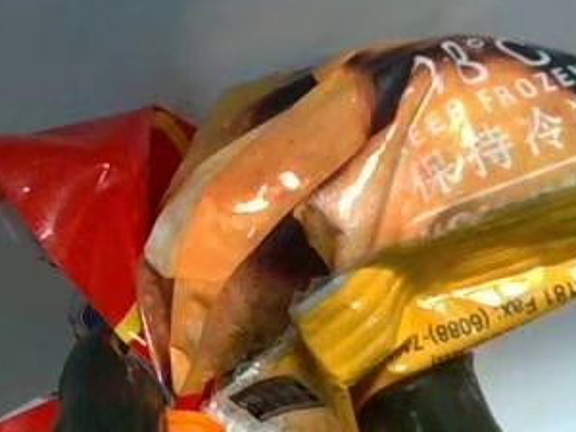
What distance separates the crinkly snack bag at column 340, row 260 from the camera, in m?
0.071 metres

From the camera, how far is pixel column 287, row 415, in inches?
2.8 inches

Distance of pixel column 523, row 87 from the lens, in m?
0.073 metres

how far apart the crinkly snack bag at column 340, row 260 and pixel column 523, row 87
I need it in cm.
2.2 centimetres

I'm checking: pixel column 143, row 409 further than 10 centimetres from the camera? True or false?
false

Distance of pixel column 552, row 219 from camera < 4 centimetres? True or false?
false

